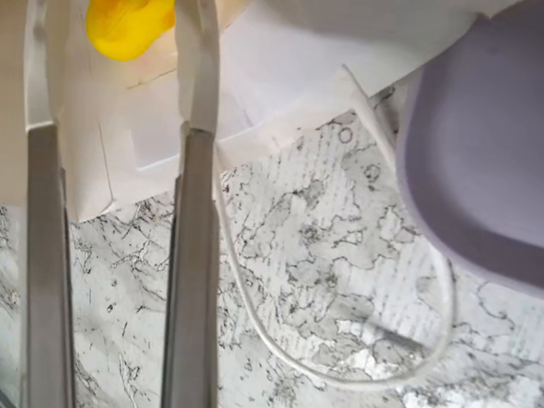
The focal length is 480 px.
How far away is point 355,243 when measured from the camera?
0.642 ft

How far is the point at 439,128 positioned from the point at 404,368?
7.8 cm

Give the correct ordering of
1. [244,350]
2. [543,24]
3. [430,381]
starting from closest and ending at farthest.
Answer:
[543,24]
[430,381]
[244,350]

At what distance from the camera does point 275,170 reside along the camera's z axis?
0.21 metres

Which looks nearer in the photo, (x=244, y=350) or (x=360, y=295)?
(x=360, y=295)

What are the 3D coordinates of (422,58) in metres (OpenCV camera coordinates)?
(0.041, -0.041, 0.167)

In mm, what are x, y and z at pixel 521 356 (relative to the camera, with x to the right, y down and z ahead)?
(70, 43, 173)

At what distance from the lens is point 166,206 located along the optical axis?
0.24 metres

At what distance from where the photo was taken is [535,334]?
0.17 metres

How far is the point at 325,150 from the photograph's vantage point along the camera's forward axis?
0.20 meters

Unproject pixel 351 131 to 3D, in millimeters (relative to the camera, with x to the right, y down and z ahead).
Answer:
(25, -24, 193)

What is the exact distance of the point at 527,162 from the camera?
16.5cm

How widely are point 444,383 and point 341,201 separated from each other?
0.07 metres

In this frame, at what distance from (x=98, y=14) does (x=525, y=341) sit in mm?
169

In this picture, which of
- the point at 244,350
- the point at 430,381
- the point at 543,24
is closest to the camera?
the point at 543,24

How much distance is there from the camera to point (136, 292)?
0.26m

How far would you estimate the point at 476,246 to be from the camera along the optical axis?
17.1 centimetres

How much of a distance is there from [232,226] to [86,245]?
11.4cm

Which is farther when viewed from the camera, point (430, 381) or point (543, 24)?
point (430, 381)

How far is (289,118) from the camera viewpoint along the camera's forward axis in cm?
18.9

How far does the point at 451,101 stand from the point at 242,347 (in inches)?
4.92

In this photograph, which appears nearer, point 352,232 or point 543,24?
point 543,24
